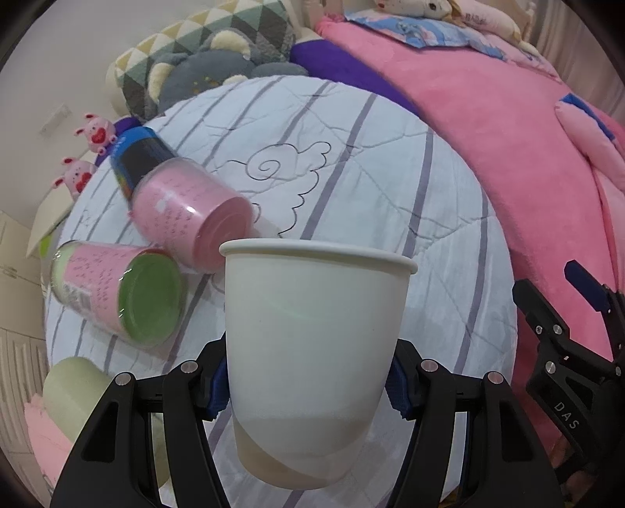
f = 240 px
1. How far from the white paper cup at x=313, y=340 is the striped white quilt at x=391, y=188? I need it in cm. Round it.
14 cm
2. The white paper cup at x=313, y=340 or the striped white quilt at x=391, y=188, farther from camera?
the striped white quilt
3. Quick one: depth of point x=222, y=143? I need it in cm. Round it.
21 cm
